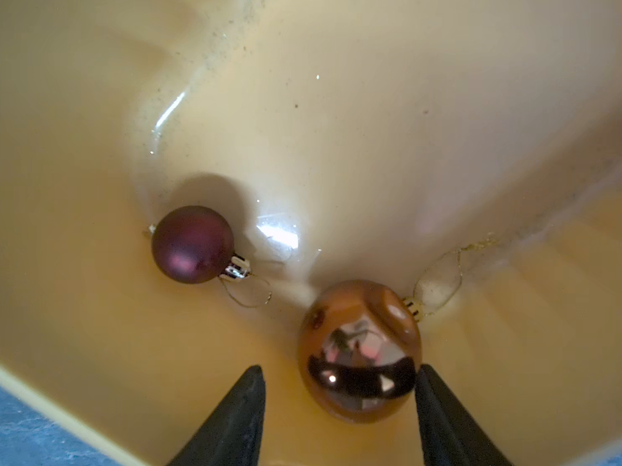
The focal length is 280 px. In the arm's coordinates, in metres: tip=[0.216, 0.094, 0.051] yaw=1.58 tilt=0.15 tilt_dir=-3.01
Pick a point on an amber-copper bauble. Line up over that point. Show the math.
Amber-copper bauble: at (361, 336)
Where the gripper would land: (344, 388)
Error right in the image: about 0.005 m
Error up in the image: about 0.018 m
Image right, in the arm's axes = (cos(yaw), sin(yaw)) = (cos(1.58), sin(1.58)) = (-0.009, 1.000)
Image up, in the arm's axes = (-sin(yaw), cos(yaw)) = (-1.000, -0.009)
Move = error right * image right + error up * image up = 0.005 * (-0.009, 1.000) + 0.018 * (-1.000, -0.009) = (-0.018, 0.005) m
Goal = tip + move = (0.216, 0.094) + (-0.018, 0.005) = (0.198, 0.099) m
Length of the move = sqrt((-0.018)^2 + 0.005^2) = 0.019 m
Lined up before moving (within 0.02 m)? 0.019 < 0.02, so yes
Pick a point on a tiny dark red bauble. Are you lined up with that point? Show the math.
Tiny dark red bauble: at (194, 237)
Where the gripper would land: (344, 388)
Error right in the image: about -0.061 m
Error up in the image: about 0.040 m
Image right, in the arm's axes = (cos(yaw), sin(yaw)) = (cos(1.58), sin(1.58)) = (-0.009, 1.000)
Image up, in the arm's axes = (-sin(yaw), cos(yaw)) = (-1.000, -0.009)
Move = error right * image right + error up * image up = -0.061 * (-0.009, 1.000) + 0.040 * (-1.000, -0.009) = (-0.039, -0.061) m
Goal = tip + move = (0.216, 0.094) + (-0.039, -0.061) = (0.177, 0.033) m
Length of the move = sqrt((-0.039)^2 + (-0.061)^2) = 0.072 m
Lined up (within 0.02 m)? 0.072 >= 0.02, so no
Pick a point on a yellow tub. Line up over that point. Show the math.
Yellow tub: at (397, 124)
Where the gripper would land: (344, 388)
Error right in the image: about 0.019 m
Error up in the image: about 0.080 m
Image right, in the arm's axes = (cos(yaw), sin(yaw)) = (cos(1.58), sin(1.58)) = (-0.009, 1.000)
Image up, in the arm's axes = (-sin(yaw), cos(yaw)) = (-1.000, -0.009)
Move = error right * image right + error up * image up = 0.019 * (-0.009, 1.000) + 0.080 * (-1.000, -0.009) = (-0.080, 0.018) m
Goal = tip + move = (0.216, 0.094) + (-0.080, 0.018) = (0.136, 0.112) m
Length of the move = sqrt((-0.080)^2 + 0.018^2) = 0.082 m
Lined up before moving (within 0.02 m)? 0.082 >= 0.02, so no
